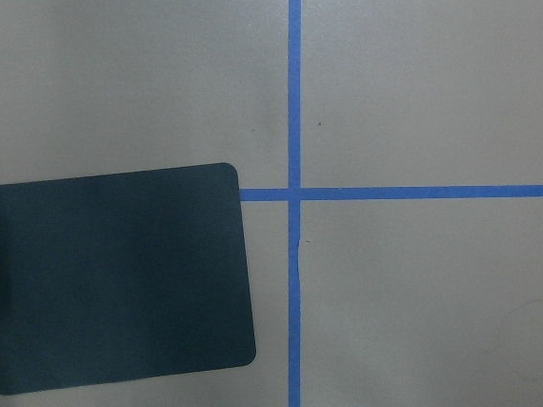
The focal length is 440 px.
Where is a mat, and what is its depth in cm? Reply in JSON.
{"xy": [115, 278], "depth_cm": 34.8}
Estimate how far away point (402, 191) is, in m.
0.363
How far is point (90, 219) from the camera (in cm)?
34.5
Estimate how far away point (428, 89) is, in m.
0.362
